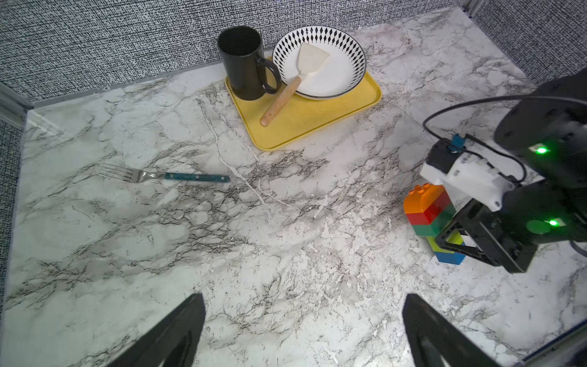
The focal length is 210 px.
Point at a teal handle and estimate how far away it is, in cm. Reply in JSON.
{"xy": [190, 177], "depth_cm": 36.6}
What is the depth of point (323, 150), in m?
0.404
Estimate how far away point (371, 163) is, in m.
0.398
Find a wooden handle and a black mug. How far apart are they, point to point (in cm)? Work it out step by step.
Wooden handle: at (313, 60), depth ≈ 47.1 cm
Black mug: at (243, 64), depth ≈ 36.6 cm
Offset across the image ≈ 14.9 cm
Depth offset = 47.1 - 36.6 = 10.5 cm
Total distance = √(offset across the image² + depth offset²) = √(14.9² + 10.5²) = 18.2 cm
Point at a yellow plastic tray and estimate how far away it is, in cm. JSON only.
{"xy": [317, 123], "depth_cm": 42.4}
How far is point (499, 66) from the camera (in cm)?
50.4
